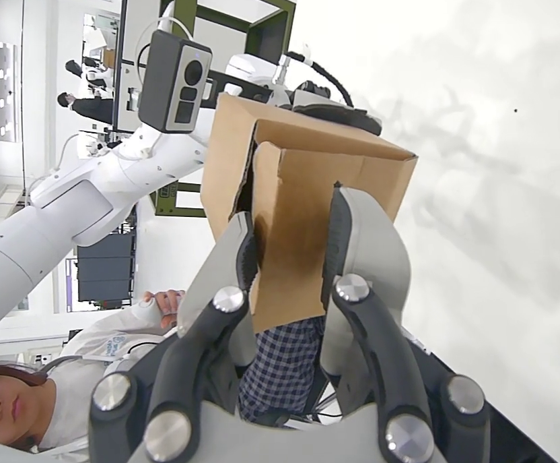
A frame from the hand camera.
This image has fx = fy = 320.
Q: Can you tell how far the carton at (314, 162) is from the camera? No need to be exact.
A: 0.12 meters
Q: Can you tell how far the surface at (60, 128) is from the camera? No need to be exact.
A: 5.55 meters
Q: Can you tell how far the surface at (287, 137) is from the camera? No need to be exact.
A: 0.13 meters
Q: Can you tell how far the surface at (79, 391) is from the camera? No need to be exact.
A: 0.64 meters
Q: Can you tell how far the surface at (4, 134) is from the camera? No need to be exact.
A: 5.44 meters
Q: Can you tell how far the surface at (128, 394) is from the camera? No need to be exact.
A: 0.07 meters
